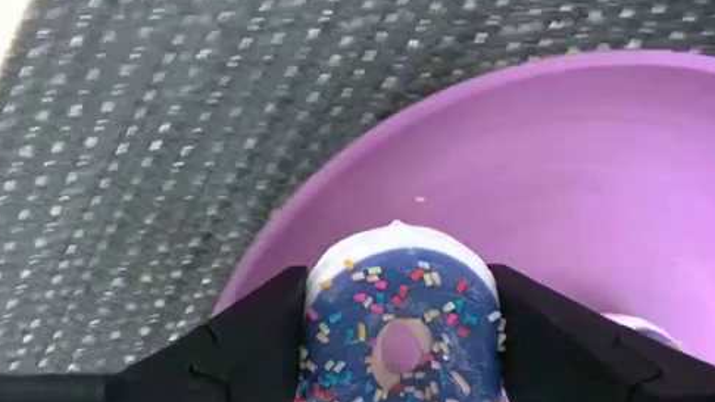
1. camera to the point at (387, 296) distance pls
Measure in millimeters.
Around 86mm.
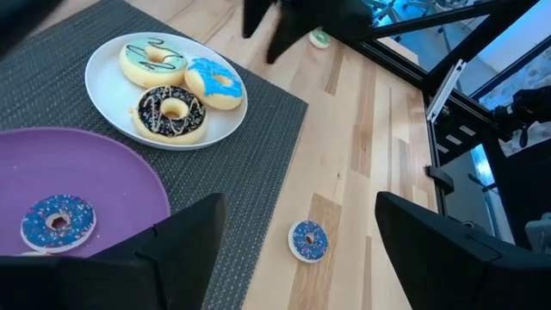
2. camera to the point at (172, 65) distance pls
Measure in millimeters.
Around 357mm.
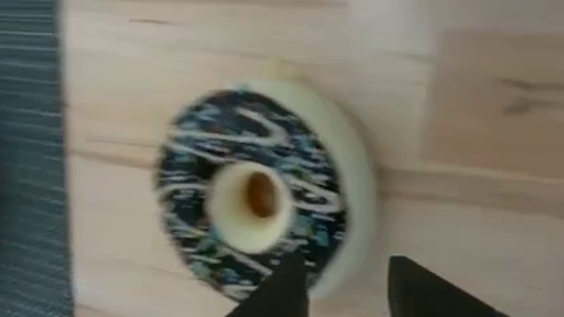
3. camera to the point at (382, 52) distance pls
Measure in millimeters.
Around 153mm.
